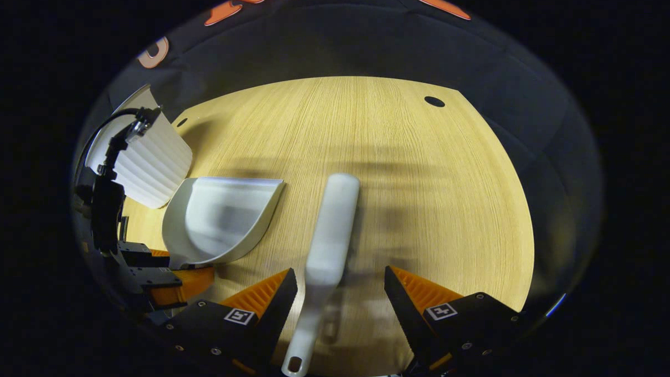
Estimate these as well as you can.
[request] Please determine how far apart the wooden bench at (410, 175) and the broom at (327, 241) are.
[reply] Around 15.0 cm
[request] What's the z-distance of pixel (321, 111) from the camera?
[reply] Around 31.2 cm
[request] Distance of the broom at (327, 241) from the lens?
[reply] Around 15.6 cm
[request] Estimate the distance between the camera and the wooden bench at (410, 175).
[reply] Around 23.0 cm
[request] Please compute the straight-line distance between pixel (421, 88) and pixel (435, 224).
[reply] Around 39.0 cm
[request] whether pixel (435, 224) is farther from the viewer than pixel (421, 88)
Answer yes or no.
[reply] No
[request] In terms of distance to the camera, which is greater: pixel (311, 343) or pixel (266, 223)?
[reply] Pixel (266, 223)
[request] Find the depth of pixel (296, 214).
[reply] Around 21.3 cm
